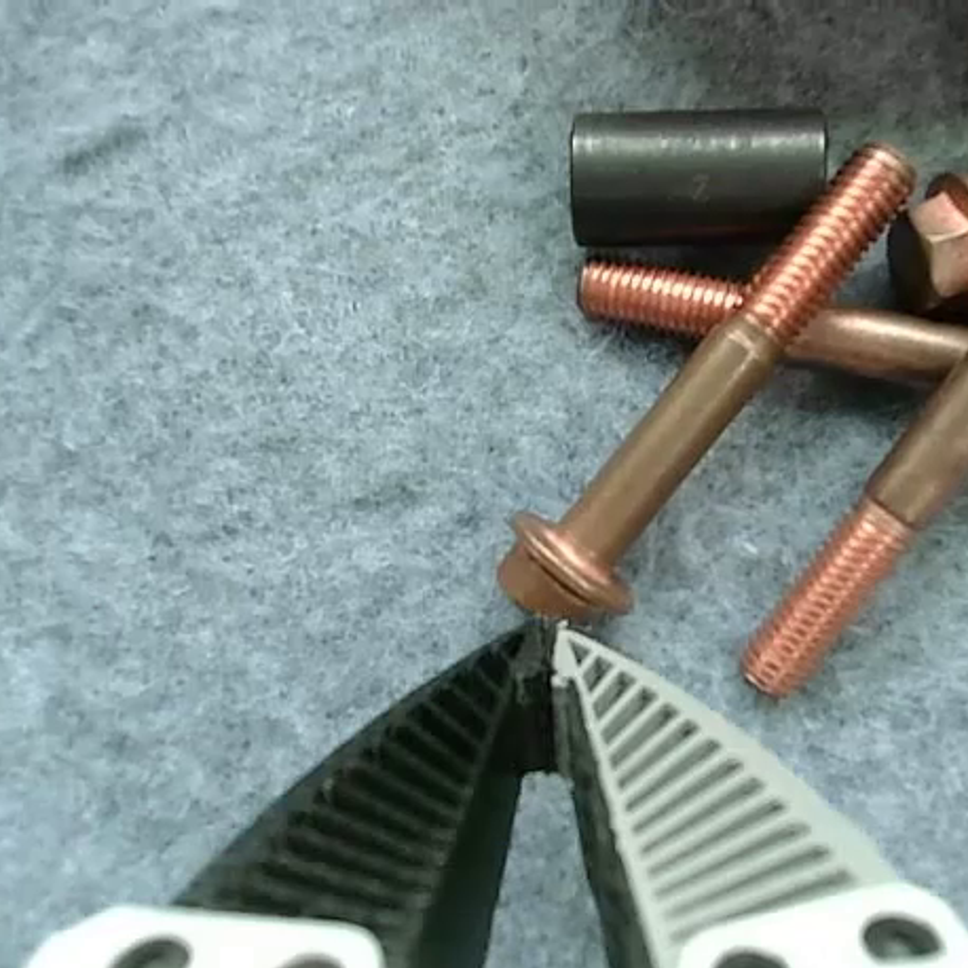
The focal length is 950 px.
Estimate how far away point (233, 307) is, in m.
0.148
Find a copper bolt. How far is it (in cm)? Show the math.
Location: (556, 571)
Edges: (539, 611), (818, 198)
Size in pixels = √((818 − 539)² + (611 − 198)²) = 498 px
Actual size ≈ 6.6 cm
Distance = focal length × actual size / size in pixels = 950 × 6.6 / 498 = 12.6 cm
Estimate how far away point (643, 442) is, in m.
0.129
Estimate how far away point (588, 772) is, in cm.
10.6
